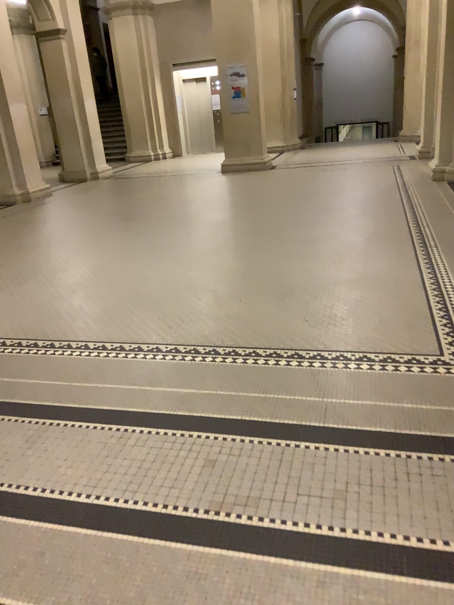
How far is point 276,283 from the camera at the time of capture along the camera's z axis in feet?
13.1

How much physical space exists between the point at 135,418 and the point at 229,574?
1.02 metres

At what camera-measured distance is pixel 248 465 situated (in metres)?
2.03

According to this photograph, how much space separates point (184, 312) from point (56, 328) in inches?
35.8

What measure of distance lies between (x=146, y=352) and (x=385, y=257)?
2.34m

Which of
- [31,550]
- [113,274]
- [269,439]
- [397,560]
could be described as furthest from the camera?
[113,274]

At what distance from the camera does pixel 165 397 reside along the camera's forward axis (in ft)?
8.51

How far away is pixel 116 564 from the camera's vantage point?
1.64 m

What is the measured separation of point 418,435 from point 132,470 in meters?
1.20

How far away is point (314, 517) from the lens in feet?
5.76

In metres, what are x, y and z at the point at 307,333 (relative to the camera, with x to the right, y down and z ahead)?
(0.50, 0.23, 3.11)

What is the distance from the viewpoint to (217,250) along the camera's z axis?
4.99m

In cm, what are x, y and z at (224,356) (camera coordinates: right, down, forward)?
(-1, 36, 294)

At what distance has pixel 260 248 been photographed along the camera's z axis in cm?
495

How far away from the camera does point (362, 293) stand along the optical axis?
3.63 metres

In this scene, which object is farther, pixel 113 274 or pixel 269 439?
pixel 113 274

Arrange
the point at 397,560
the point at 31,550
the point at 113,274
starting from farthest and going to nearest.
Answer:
the point at 113,274 → the point at 31,550 → the point at 397,560

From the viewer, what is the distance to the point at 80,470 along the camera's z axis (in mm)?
2109

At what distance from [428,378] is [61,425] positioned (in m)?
1.82

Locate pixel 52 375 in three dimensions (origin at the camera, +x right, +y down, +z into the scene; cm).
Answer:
(-101, 47, 292)

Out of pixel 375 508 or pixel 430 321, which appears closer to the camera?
pixel 375 508

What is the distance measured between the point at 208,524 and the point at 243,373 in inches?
41.9

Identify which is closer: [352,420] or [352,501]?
[352,501]
